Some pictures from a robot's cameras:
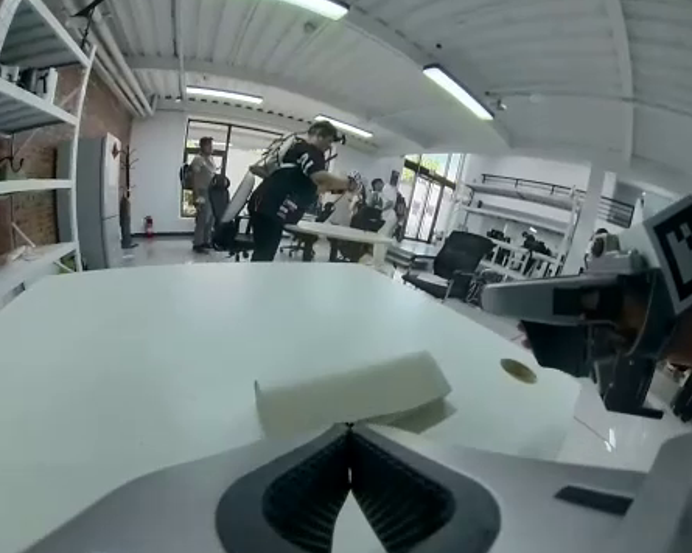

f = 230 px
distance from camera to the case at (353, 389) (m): 0.17
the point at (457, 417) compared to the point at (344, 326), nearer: point at (457, 417)
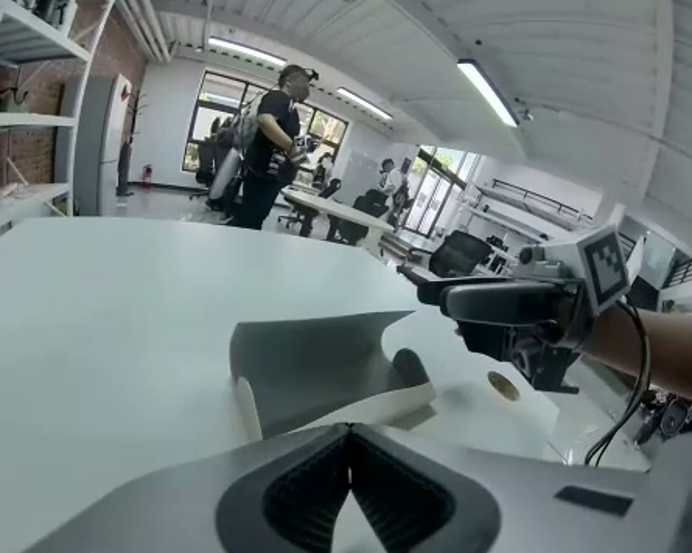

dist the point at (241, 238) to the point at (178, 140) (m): 5.59
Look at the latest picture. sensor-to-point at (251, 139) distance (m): 1.52
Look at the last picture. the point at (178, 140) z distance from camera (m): 4.01
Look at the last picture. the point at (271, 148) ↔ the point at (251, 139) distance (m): 0.18
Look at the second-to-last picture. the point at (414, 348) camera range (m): 0.29
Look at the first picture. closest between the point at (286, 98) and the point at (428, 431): point at (428, 431)
